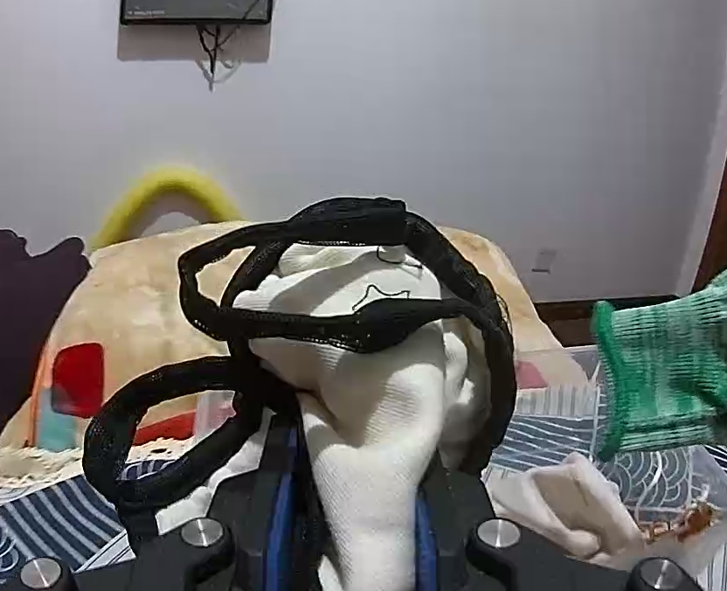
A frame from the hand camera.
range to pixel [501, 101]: 160.2cm
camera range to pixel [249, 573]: 7.3cm
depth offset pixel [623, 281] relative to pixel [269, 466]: 201.5cm
